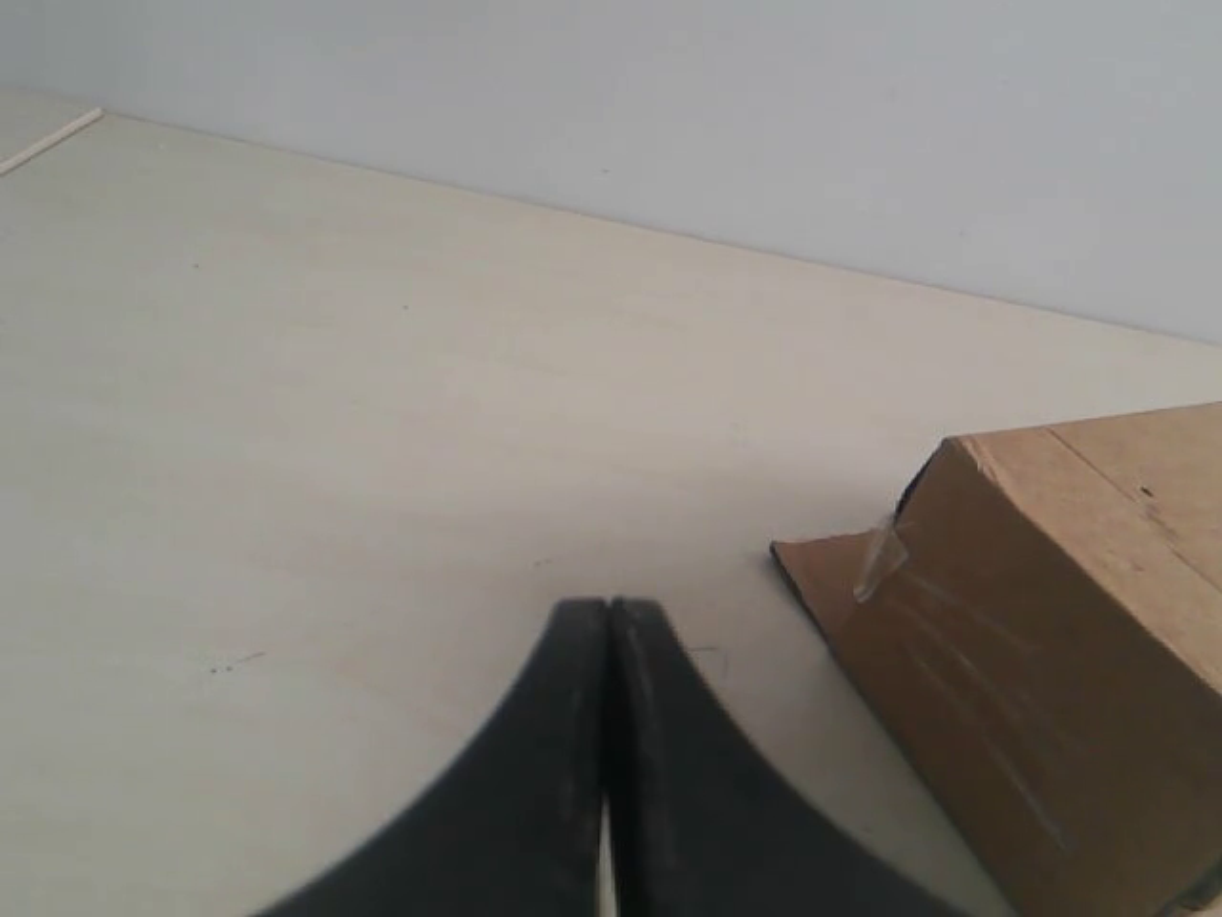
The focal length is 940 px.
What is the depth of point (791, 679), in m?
0.358
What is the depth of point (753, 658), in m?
0.363
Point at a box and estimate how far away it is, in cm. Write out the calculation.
Pixel: (1024, 621)
Edge pixels: (997, 432), (997, 879)
Size in the image = 879 - 432 = 447 px
Real size ≈ 14.2 cm
Distance from the camera = focal length × real size / size in the image = 940 × 14.2 / 447 = 29.9 cm
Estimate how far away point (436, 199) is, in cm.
66.2
